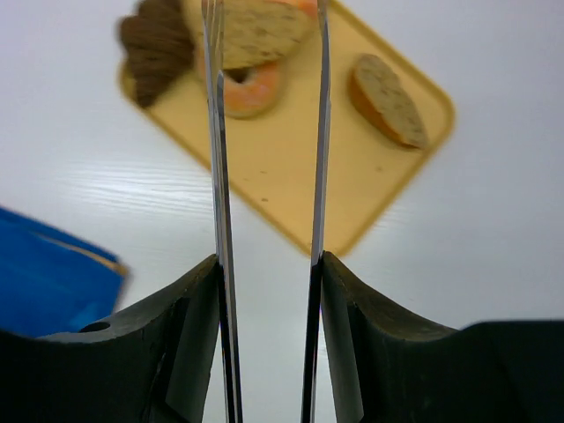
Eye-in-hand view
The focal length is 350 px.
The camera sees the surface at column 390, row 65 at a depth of 36.5cm.
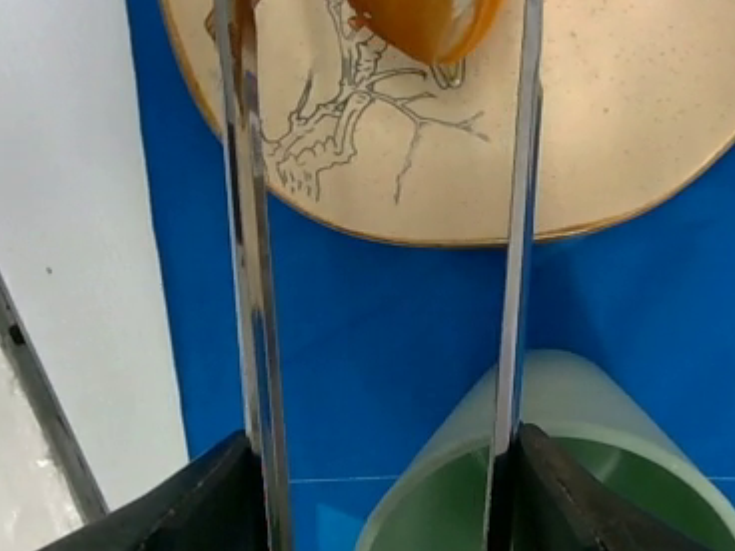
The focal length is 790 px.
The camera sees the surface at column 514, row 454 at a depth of 12.6cm.
